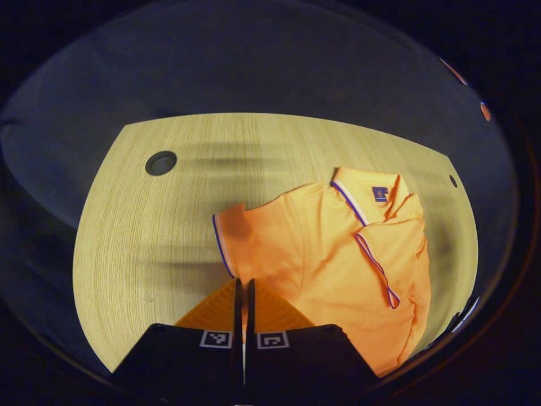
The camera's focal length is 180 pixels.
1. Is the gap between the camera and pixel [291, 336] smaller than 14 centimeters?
yes
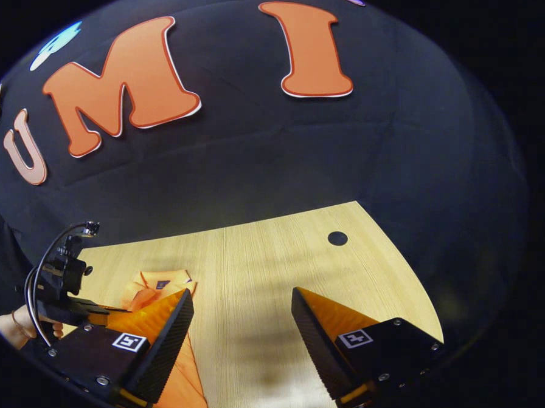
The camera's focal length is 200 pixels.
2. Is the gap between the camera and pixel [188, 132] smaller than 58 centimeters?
yes
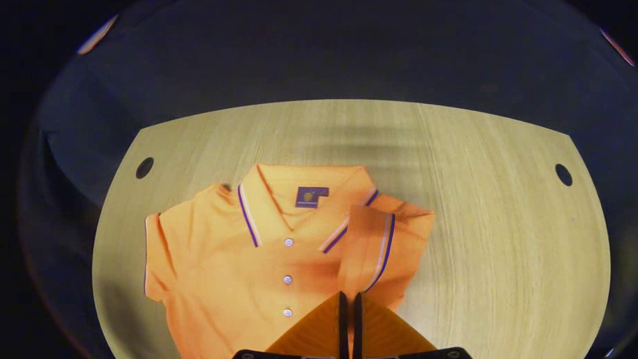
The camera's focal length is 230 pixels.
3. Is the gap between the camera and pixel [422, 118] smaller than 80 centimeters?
yes
